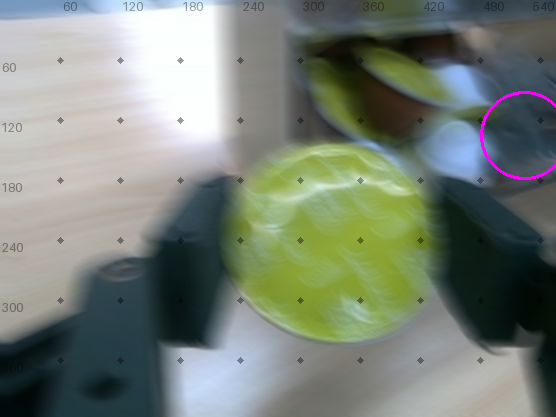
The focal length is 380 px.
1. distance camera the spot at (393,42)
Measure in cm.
Approx. 23.1 cm
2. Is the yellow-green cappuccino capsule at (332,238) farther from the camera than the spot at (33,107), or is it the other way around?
The spot at (33,107)
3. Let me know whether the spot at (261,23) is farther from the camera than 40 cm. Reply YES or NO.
NO
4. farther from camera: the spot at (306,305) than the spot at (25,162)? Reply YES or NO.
NO
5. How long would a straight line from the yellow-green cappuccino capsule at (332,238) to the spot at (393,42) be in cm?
Approx. 19.2 cm
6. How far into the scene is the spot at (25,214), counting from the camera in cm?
Approx. 24.1 cm
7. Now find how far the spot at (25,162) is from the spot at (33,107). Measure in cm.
Approx. 6.3 cm
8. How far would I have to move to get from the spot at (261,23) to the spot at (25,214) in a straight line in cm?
Approx. 18.2 cm
